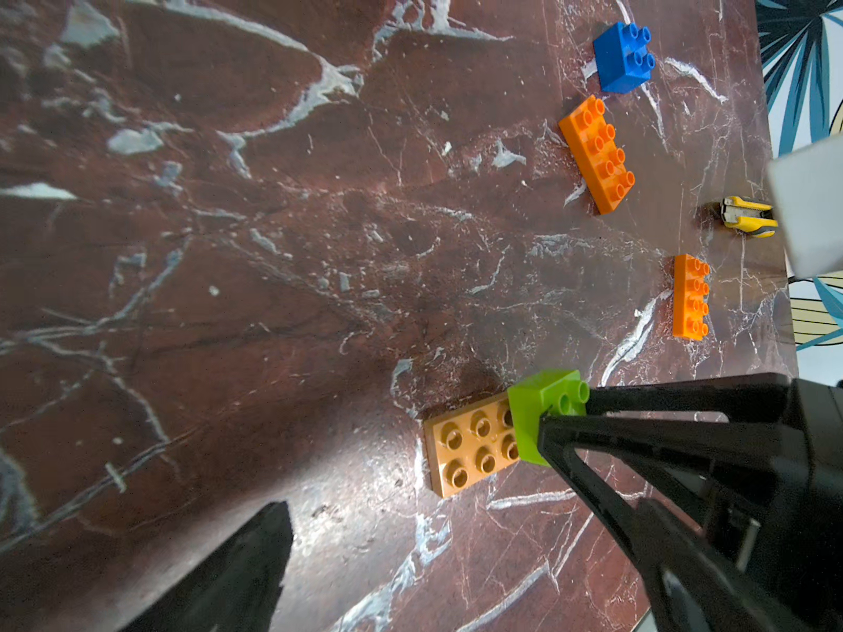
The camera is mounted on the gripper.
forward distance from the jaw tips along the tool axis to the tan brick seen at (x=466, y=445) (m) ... 0.06
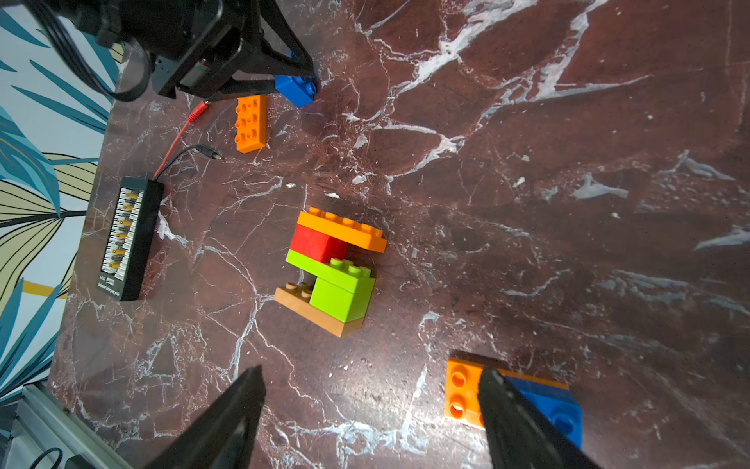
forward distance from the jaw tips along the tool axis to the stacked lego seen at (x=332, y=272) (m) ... 0.09
